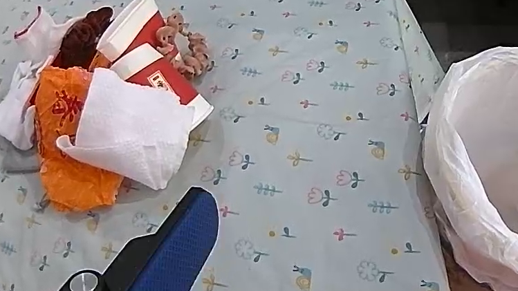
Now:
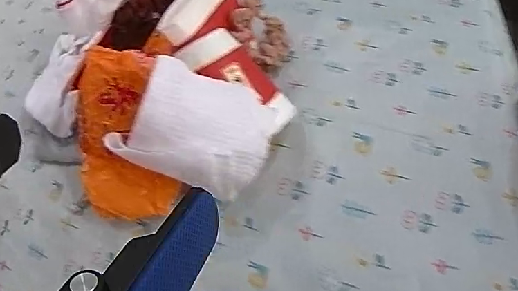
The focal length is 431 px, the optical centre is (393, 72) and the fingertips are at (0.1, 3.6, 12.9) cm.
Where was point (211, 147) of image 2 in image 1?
[140, 140]
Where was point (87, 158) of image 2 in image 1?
[45, 161]
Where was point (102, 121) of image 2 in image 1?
[54, 129]
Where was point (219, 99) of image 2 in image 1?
[146, 101]
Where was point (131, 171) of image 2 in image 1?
[81, 169]
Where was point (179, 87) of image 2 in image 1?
[113, 93]
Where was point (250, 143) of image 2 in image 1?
[172, 136]
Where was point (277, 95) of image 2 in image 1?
[196, 97]
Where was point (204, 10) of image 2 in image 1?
[133, 29]
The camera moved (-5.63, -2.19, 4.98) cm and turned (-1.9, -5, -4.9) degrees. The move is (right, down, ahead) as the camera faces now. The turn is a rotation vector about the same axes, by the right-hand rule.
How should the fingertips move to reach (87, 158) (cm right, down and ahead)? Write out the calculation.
Match in image 1: (45, 161)
Lens distortion: large, but it has little effect on this depth
With the camera's turn undone = (45, 161) rotated by (1.9, 5, 4.9) degrees = (99, 115)
Parallax in y = 115 − 158 = -43 px
Pixels from centre = 115 − 72 = 43 px
Depth = (focal length × move down − pixels from centre × move ahead) ÷ parallax = (431 × (-2.19) − 43 × 4.98) ÷ (-43) = (-943.89 − 214.14) ÷ (-43) = -1158.03 ÷ (-43) = 26.9 cm
Right of the camera ≈ -24.0 cm
Down from the camera ≈ 6.7 cm
Offset = (right, down, depth) − fingertips = (-24.0, 6.7, 26.9) − (0.1, 3.6, 12.9) = (-24.1, 3.1, 14.0) cm
Between the fingers? no
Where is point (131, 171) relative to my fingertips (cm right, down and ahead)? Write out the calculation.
Match in image 1: (81, 169)
Lens distortion: large, but it has little effect on this depth
With the camera's turn undone = (81, 169) rotated by (1.9, 5, 4.9) degrees = (131, 125)
Parallax in y = 125 − 171 = -46 px
Pixels from centre = 125 − 72 = 53 px
Depth = (focal length × move down − pixels from centre × move ahead) ÷ parallax = (431 × (-2.19) − 53 × 4.98) ÷ (-46) = (-943.89 − 263.94) ÷ (-46) = -1207.83 ÷ (-46) = 26.3 cm
Right of the camera ≈ -19.0 cm
Down from the camera ≈ 7.1 cm
Offset = (right, down, depth) − fingertips = (-19.0, 7.1, 26.3) − (0.1, 3.6, 12.9) = (-19.1, 3.5, 13.4) cm
Between the fingers? no
